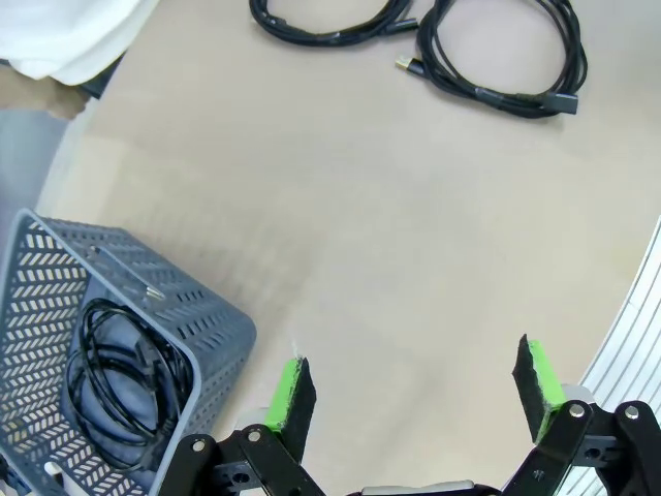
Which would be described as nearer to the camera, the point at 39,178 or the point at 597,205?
the point at 597,205

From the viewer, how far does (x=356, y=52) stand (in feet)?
1.023

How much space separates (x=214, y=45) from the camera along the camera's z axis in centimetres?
33.4

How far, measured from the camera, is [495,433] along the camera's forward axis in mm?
303

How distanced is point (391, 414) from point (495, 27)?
0.377 m

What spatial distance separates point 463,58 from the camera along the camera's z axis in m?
0.296

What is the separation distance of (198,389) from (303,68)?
28.3 centimetres

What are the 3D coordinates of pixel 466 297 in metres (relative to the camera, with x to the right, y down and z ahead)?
(0.114, 0.037, 0.305)

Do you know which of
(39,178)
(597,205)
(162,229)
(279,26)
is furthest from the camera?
(39,178)

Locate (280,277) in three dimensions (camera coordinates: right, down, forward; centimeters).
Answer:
(-4.6, 2.1, 33.0)

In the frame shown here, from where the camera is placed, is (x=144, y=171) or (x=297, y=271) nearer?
(x=297, y=271)

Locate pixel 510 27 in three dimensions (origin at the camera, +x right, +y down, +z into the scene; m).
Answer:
(0.171, -0.218, 0.286)

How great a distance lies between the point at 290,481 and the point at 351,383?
0.840ft

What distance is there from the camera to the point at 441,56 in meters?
0.288

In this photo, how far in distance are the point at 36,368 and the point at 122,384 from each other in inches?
4.39

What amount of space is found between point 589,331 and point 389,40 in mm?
326

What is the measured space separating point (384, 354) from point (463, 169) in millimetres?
173

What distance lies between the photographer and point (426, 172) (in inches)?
12.07

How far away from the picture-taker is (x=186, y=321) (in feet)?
0.808

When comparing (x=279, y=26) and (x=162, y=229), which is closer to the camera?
(x=279, y=26)

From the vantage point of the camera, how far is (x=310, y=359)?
0.328 meters

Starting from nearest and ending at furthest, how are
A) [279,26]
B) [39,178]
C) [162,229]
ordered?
[279,26] < [162,229] < [39,178]

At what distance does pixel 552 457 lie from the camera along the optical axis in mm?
67
